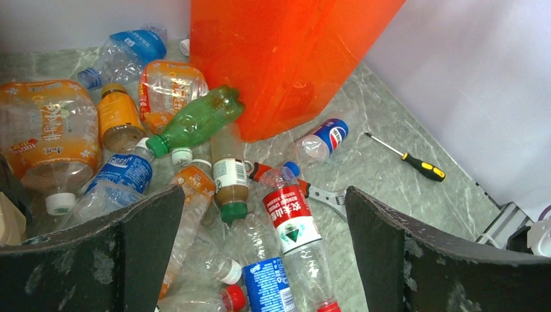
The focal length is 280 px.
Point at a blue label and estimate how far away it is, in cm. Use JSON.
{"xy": [266, 283], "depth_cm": 35.3}
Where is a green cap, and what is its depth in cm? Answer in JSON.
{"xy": [234, 210], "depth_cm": 40.6}
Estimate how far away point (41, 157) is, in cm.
33.5
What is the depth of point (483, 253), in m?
0.063
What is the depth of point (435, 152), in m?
0.705
